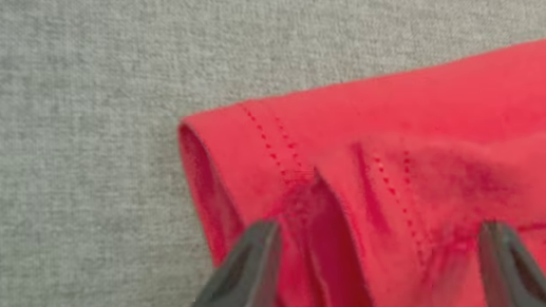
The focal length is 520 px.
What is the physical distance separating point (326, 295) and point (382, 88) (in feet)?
0.197

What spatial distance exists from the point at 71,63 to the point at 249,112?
4.0cm

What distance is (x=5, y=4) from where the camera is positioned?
0.417 ft

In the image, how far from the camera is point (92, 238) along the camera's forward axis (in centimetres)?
11.5

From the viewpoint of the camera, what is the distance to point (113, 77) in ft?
0.419

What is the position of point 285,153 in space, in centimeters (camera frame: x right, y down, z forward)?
(0.3, 0.0, 12.5)

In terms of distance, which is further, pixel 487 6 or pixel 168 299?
pixel 487 6

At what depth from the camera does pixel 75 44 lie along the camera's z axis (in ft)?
0.420

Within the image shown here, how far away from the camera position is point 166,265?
0.383ft

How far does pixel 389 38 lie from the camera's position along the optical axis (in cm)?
15.3

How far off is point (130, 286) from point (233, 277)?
0.034 metres

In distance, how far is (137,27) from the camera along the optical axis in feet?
0.437

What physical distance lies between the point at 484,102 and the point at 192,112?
0.084 metres

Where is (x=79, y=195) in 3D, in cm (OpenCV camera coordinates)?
(-4.0, 0.9, 11.7)

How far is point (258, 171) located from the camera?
12.3 centimetres

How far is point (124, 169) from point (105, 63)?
25 mm

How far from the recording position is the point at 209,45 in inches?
5.39

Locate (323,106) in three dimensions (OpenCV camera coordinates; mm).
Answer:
(13, -12, 134)

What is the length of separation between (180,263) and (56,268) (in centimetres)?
2.4

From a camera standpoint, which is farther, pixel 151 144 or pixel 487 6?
pixel 487 6

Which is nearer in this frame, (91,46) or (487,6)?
(91,46)
